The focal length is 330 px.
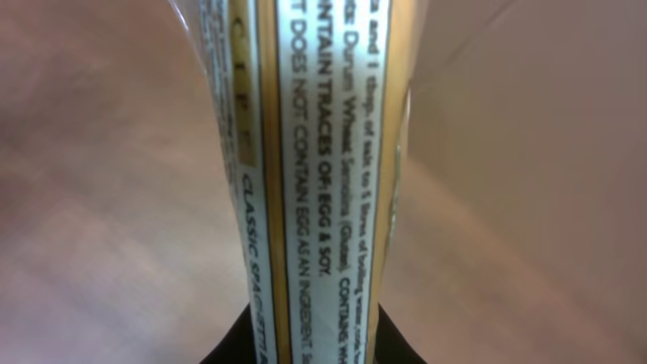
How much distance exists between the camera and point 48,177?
0.390m

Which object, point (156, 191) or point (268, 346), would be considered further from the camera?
point (156, 191)

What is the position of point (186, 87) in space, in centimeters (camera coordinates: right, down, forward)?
(-19.9, -13.8, 48.4)

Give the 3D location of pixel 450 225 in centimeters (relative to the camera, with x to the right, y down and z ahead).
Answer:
(22.1, 7.7, 55.7)

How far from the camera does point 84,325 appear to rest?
0.357 meters

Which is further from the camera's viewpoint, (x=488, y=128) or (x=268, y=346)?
(x=488, y=128)

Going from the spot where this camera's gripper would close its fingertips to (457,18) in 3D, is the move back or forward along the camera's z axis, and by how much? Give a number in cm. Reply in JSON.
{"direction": "forward", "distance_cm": 26.7}

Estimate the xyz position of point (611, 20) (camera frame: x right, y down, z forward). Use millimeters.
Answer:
(256, -141, 287)

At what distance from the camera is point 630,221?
41.8cm

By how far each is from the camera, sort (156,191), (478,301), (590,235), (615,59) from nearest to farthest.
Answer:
(615,59)
(156,191)
(590,235)
(478,301)

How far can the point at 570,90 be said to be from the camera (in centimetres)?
34.7

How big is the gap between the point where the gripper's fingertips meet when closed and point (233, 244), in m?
0.362

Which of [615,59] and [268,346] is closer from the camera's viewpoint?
[268,346]

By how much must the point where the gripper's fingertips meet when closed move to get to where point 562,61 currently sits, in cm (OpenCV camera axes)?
(24.8, -15.7, 23.7)

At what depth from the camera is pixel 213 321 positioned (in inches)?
15.68

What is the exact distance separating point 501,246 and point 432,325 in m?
0.205

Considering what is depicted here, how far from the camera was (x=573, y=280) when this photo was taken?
562 mm

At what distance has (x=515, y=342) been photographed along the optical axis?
524 millimetres

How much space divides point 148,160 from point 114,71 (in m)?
0.142

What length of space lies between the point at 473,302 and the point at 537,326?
0.433 ft

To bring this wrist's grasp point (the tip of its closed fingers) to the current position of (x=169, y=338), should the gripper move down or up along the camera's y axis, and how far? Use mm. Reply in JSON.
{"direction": "down", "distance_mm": 148}

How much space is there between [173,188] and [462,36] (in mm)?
403

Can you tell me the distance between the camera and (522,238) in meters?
0.558

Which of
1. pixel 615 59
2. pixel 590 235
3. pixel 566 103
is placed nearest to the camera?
pixel 615 59

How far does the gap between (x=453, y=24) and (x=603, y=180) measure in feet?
0.871

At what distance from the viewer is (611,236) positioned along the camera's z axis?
0.450 meters

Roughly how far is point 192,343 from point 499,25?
1.617 ft
